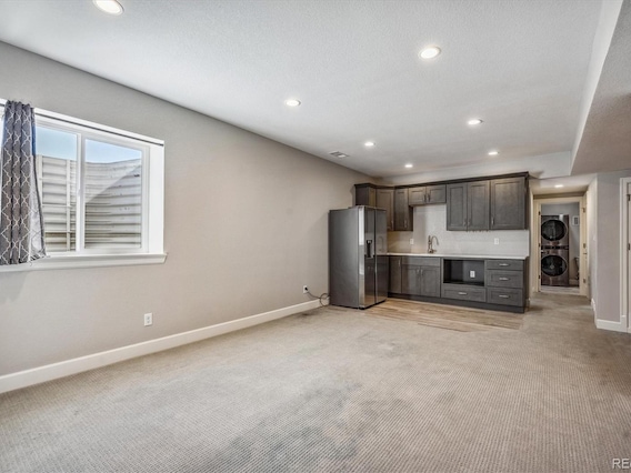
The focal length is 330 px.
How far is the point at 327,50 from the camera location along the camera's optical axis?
8.11ft

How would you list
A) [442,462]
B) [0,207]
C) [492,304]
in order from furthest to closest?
1. [492,304]
2. [0,207]
3. [442,462]

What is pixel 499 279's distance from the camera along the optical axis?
204 inches

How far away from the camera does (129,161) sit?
3.43 m

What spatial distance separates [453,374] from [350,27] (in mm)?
2814

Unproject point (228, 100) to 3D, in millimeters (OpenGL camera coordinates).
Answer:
(-885, 1391, -3413)

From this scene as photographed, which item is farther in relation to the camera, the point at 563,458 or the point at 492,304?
the point at 492,304

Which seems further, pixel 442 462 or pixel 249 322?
pixel 249 322

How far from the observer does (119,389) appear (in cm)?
259

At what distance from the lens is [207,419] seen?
2148mm

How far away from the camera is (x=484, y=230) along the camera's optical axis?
18.9 feet

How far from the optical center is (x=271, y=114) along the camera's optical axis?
3778mm

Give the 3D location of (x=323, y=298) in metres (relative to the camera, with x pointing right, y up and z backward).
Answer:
(0.15, -1.07, -5.71)

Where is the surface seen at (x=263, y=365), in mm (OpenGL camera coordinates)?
(-466, -1180, -3030)

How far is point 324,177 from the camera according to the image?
5.81 m

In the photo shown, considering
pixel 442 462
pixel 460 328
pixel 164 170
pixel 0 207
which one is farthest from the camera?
pixel 460 328

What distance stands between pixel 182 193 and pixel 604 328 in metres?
5.51

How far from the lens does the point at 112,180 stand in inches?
131

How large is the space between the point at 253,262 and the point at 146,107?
2152mm

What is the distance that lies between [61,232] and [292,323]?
2.73 metres

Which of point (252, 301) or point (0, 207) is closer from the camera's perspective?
point (0, 207)

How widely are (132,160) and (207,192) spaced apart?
80 centimetres

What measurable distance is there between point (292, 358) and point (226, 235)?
1718 millimetres
